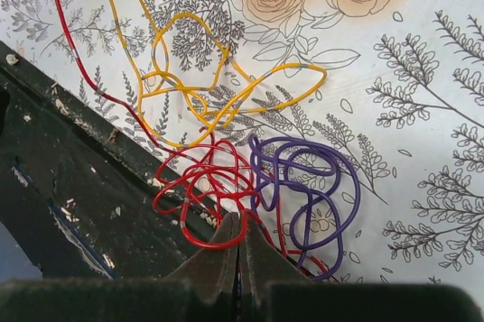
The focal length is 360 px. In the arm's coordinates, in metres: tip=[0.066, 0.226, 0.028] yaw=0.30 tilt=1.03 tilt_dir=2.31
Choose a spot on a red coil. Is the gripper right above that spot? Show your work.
Red coil: pixel (211, 182)
Spot straight below the gripper: (263, 218)
Error right in the image ≈ -0.030 m
Error up in the image ≈ 0.017 m
Image right, in the arm's axes = (cos(yaw), sin(yaw)) = (cos(0.30), sin(0.30)) = (0.955, 0.296)
Image up, in the arm's axes = (-sin(yaw), cos(yaw)) = (-0.296, 0.955)
Move = error right * image right + error up * image up = -0.030 * (0.955, 0.296) + 0.017 * (-0.296, 0.955) = (-0.034, 0.007) m
Target = tip + move = (0.066, 0.226) + (-0.034, 0.007) = (0.032, 0.233) m
Length of the move = sqrt((-0.034)^2 + 0.007^2) = 0.035 m
Lined up (within 0.02 m)? 0.035 >= 0.02, so no
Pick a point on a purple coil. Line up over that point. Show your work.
Purple coil: pixel (306, 186)
Spot straight below the gripper: (263, 218)
Error right in the image ≈ 0.021 m
Error up in the image ≈ 0.015 m
Image right, in the arm's axes = (cos(yaw), sin(yaw)) = (cos(0.30), sin(0.30)) = (0.955, 0.296)
Image up, in the arm's axes = (-sin(yaw), cos(yaw)) = (-0.296, 0.955)
Move = error right * image right + error up * image up = 0.021 * (0.955, 0.296) + 0.015 * (-0.296, 0.955) = (0.016, 0.021) m
Target = tip + move = (0.066, 0.226) + (0.016, 0.021) = (0.082, 0.247) m
Length of the move = sqrt(0.016^2 + 0.021^2) = 0.026 m
Lined up before moving (within 0.02 m)? 0.026 >= 0.02, so no
